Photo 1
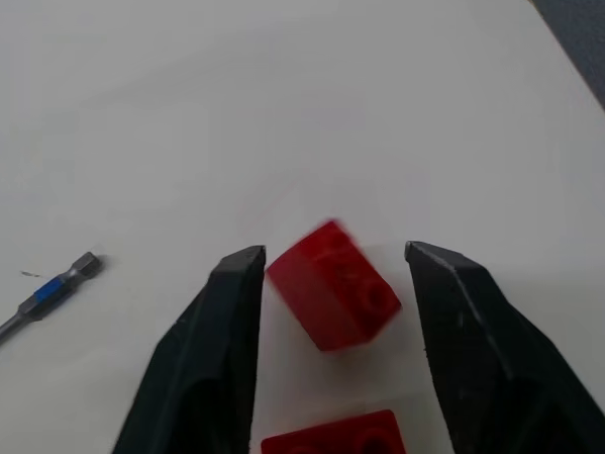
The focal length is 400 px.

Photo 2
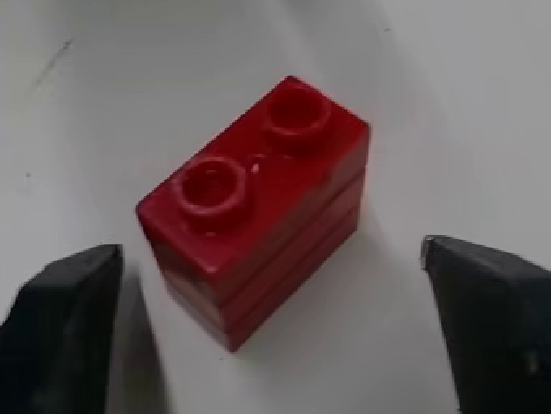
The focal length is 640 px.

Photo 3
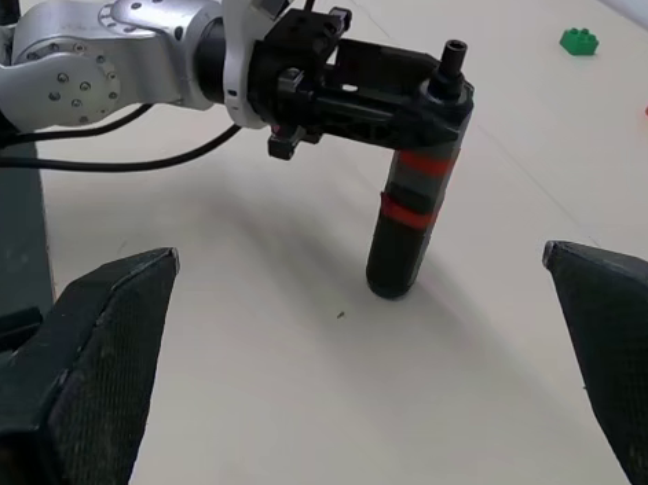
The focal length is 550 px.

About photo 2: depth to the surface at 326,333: 10.6 centimeters
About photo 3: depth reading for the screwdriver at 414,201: 28.2 centimeters
